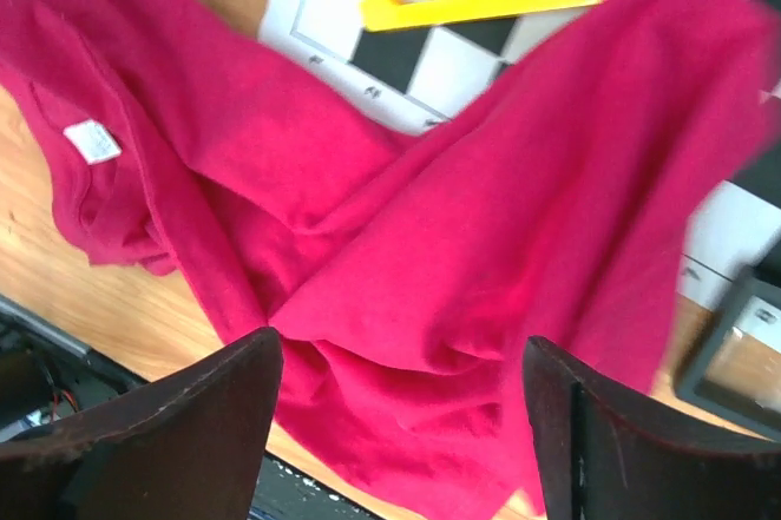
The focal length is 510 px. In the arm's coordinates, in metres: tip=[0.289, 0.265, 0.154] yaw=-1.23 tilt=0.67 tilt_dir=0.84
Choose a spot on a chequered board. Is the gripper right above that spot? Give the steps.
Chequered board: pixel (776, 221)
Going straight down, the gripper lands at: (487, 255)
Error right in the image: about 0.123 m
Error up in the image: about 0.018 m
Image right, in the arm's axes = (cos(yaw), sin(yaw)) = (cos(-1.23), sin(-1.23)) = (0.334, -0.942)
Image up, in the arm's axes = (-sin(yaw), cos(yaw)) = (0.942, 0.334)
Move = error right * image right + error up * image up = 0.123 * (0.334, -0.942) + 0.018 * (0.942, 0.334) = (0.058, -0.110) m
Goal = tip + move = (0.289, 0.265) + (0.058, -0.110) = (0.347, 0.155) m
Length of the move = sqrt(0.058^2 + (-0.110)^2) = 0.124 m
Lined up (within 0.02 m)? 0.124 >= 0.02, so no
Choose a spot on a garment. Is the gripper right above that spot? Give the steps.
Garment: pixel (464, 238)
Going straight down, the gripper lands at: (487, 255)
Error right in the image: about -0.011 m
Error up in the image: about 0.008 m
Image right, in the arm's axes = (cos(yaw), sin(yaw)) = (cos(-1.23), sin(-1.23)) = (0.334, -0.942)
Image up, in the arm's axes = (-sin(yaw), cos(yaw)) = (0.942, 0.334)
Move = error right * image right + error up * image up = -0.011 * (0.334, -0.942) + 0.008 * (0.942, 0.334) = (0.004, 0.013) m
Goal = tip + move = (0.289, 0.265) + (0.004, 0.013) = (0.293, 0.278) m
Length of the move = sqrt(0.004^2 + 0.013^2) = 0.014 m
Lined up (within 0.02 m)? 0.014 < 0.02, so yes
